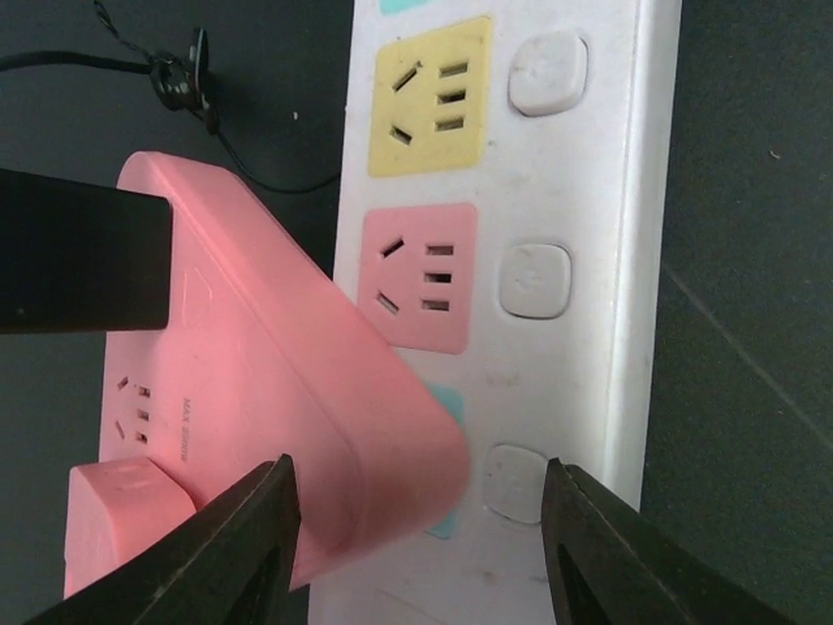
- Where does the socket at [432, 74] lie, in millimetres, relative to the point between the gripper's closed fingertips? Use camera axes x right, y up, z forward.
= (3, 91, 26)
- pos of the pink adapter relative to cam, x right, y up, z forward, in millimetres
= (-31, -11, 105)
